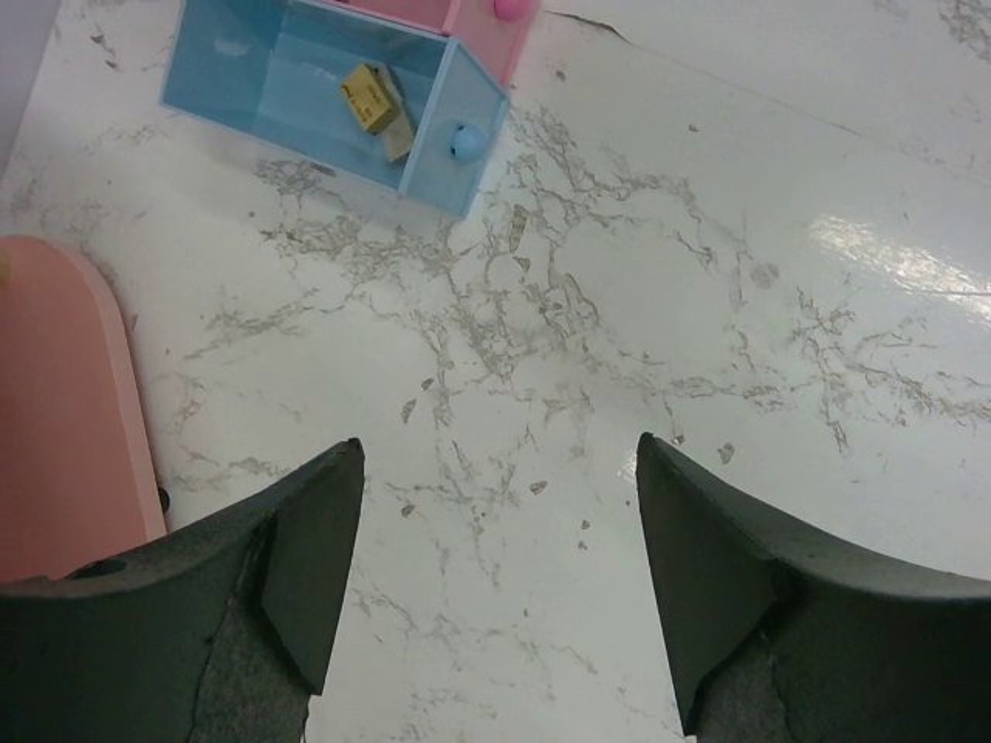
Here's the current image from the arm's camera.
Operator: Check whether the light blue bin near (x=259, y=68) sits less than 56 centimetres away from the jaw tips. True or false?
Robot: true
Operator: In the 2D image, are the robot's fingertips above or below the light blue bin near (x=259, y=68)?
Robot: below
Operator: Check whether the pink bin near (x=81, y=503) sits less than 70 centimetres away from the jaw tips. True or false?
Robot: true
